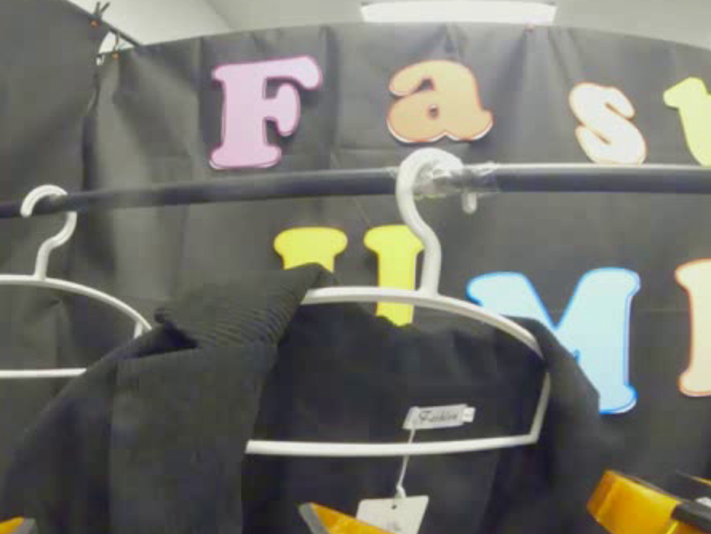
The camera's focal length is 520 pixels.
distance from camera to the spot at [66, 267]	118 centimetres
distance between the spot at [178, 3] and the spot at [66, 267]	238 centimetres
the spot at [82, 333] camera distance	110 centimetres
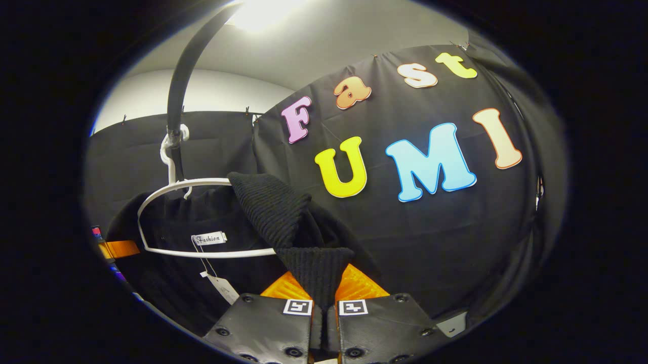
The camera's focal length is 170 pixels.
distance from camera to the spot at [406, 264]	60 centimetres
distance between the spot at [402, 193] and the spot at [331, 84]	86 centimetres
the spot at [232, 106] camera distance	166 centimetres
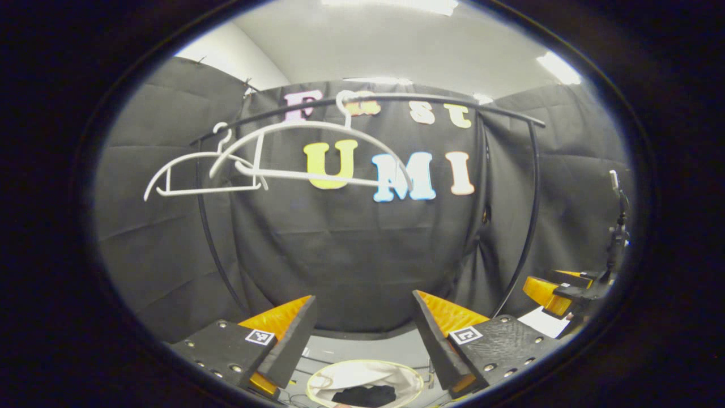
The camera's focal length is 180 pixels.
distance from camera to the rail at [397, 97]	27 centimetres
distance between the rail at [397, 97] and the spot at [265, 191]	97 centimetres
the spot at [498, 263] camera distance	85 centimetres
